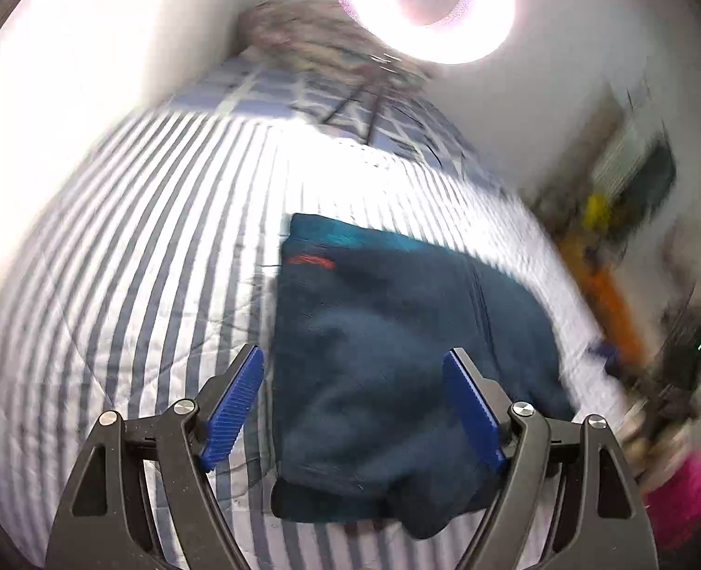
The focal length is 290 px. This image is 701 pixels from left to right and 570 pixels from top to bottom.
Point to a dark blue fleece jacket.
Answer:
(396, 334)

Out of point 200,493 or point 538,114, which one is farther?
point 538,114

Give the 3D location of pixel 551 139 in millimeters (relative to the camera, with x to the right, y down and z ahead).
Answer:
(1594, -1135, 1614)

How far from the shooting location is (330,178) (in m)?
0.39

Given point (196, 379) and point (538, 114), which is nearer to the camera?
point (196, 379)

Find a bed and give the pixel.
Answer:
(132,241)

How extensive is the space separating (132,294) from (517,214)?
80.4 centimetres

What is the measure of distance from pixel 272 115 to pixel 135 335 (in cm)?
47.1

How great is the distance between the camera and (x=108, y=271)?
18.1 centimetres

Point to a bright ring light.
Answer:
(423,9)

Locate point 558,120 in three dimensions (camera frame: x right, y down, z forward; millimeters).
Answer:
(1599, -1243, 1466)

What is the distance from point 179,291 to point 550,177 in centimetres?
269.4

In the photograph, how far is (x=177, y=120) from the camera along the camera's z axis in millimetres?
340

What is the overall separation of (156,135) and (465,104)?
1.78 metres

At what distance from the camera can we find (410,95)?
101.3 centimetres

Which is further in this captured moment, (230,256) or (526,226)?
(526,226)

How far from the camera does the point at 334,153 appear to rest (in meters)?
0.44

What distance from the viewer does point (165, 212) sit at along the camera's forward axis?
0.24 m

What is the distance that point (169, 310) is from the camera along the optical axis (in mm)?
192

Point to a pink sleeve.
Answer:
[688,497]

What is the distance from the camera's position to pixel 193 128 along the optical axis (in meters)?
0.34
